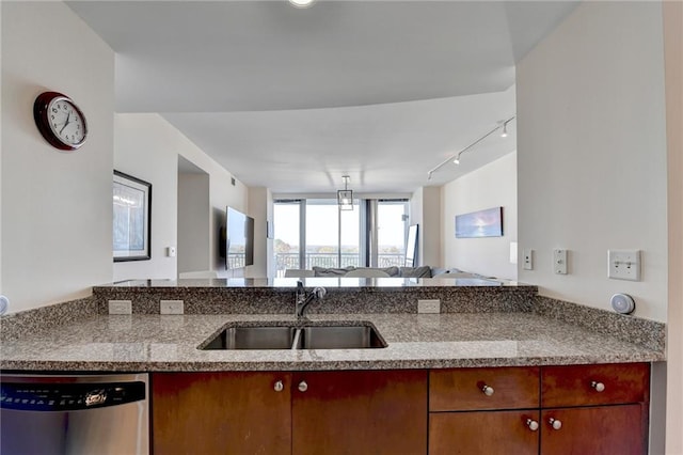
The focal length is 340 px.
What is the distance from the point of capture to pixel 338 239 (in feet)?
27.0

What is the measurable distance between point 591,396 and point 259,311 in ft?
4.50

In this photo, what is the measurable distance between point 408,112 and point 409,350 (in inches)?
98.6

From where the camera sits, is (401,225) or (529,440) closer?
(529,440)

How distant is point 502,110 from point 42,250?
3337 mm

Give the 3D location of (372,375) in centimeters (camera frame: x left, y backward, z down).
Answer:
(-10, -107, 47)

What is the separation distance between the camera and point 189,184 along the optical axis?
4.61m

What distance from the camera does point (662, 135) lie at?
1.06 metres

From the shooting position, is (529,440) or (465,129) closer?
(529,440)

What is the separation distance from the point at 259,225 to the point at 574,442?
22.0 feet

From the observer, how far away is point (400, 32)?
1.60 metres

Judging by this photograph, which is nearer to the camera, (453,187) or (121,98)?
(121,98)

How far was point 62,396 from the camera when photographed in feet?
3.35

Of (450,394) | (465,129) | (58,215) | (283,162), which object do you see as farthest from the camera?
(283,162)

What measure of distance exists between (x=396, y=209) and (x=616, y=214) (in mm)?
7159

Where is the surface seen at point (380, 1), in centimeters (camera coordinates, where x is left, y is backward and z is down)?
(-16, -141, -95)

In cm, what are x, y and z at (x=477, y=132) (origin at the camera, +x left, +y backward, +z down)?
(-149, -367, -103)

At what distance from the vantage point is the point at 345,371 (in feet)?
3.50

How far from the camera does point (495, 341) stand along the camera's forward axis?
124cm

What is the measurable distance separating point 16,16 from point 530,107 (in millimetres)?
2241

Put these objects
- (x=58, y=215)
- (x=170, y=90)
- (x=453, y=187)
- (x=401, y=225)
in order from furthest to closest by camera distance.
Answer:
(x=401, y=225) > (x=453, y=187) > (x=170, y=90) > (x=58, y=215)

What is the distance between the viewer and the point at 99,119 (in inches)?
65.5

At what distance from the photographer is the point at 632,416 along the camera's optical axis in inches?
43.3
